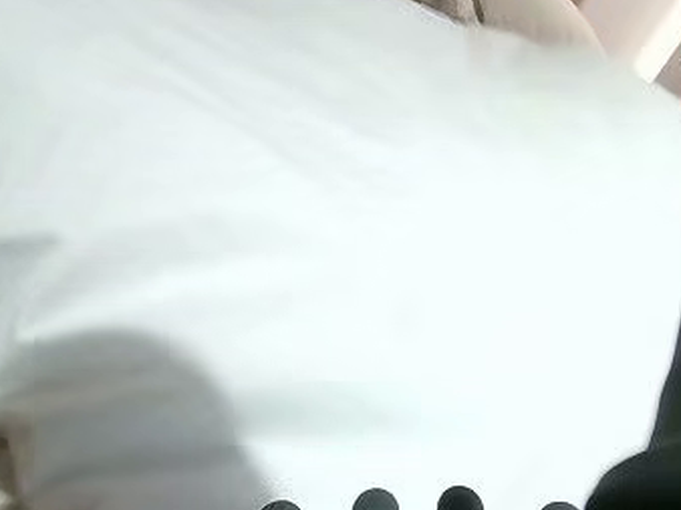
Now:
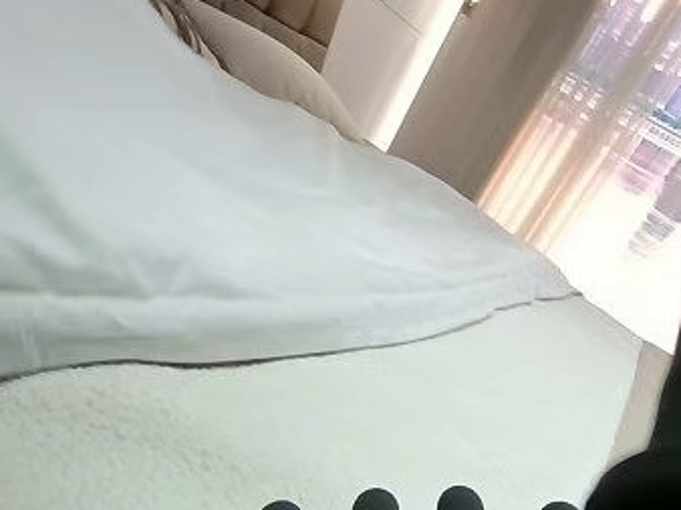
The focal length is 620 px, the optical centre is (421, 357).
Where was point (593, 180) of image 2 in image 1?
out of view
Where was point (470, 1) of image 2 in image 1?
out of view
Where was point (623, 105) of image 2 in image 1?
out of view
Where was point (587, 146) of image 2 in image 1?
out of view
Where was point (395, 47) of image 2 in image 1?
out of view
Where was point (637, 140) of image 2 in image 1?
out of view
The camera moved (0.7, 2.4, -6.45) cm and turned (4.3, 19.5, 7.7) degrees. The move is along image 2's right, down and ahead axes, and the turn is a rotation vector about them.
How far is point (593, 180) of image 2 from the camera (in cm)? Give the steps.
Match in image 1: out of view, so can't triangulate
Estimated depth ~ 306.1 cm
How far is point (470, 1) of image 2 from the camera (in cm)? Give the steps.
Match in image 1: out of view, so can't triangulate
Estimated depth ~ 287.6 cm
